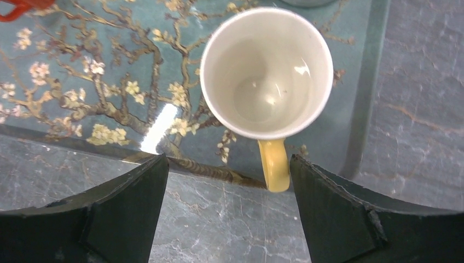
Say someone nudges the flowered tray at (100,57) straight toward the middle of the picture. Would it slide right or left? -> right
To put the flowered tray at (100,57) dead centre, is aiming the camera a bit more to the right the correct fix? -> no
